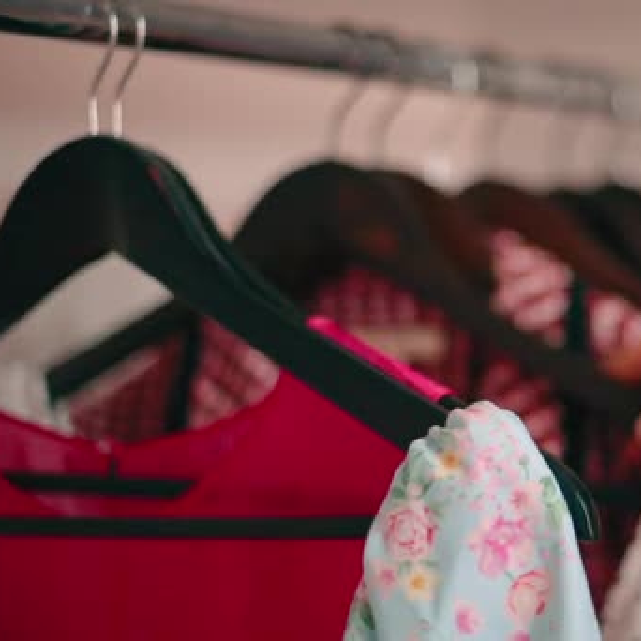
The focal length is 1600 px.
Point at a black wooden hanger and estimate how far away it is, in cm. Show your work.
Location: (210, 272)
Edges: (19, 193), (587, 491)
Size in pixels = √((587 − 19)² + (491 − 193)²) = 641 px
True size ≈ 25.8 cm
Depth = focal length × true size ÷ size in pixels = 1600 × 25.8 ÷ 641 = 64.4 cm
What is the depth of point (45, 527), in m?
0.67
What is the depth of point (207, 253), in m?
0.64
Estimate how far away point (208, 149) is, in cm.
91.4
